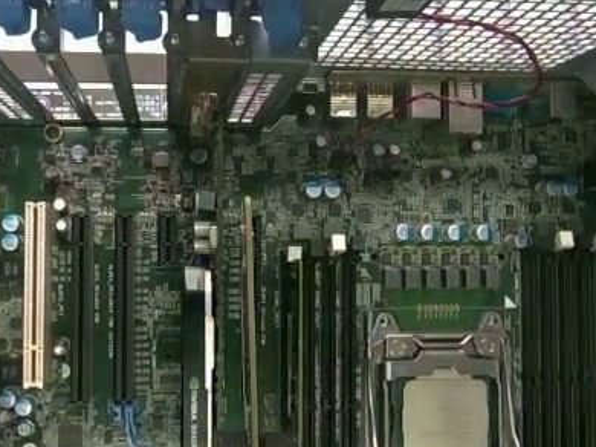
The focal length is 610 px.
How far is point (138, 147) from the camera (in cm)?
29.8
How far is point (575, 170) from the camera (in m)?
0.314
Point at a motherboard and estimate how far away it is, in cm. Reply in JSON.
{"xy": [306, 282], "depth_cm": 29.7}
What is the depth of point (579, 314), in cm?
30.9
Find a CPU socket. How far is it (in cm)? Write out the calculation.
Pixel: (442, 435)
Edge pixels: (365, 412), (514, 403)
Size in pixels = √((514 − 365)² + (412 − 403)²) = 149 px
Real size ≈ 7.6 cm
Depth = focal length × real size / size in pixels = 610 × 7.6 / 149 = 31.1 cm
